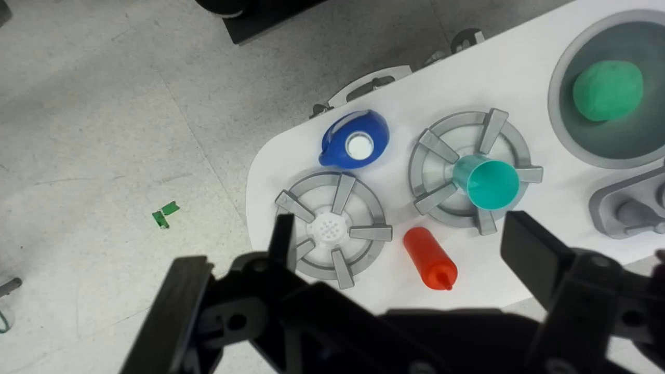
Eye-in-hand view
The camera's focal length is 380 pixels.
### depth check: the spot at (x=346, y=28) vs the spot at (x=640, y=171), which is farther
The spot at (x=346, y=28)

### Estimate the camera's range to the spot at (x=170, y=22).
Approx. 85.9 cm

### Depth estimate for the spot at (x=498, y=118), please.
Approx. 40.1 cm

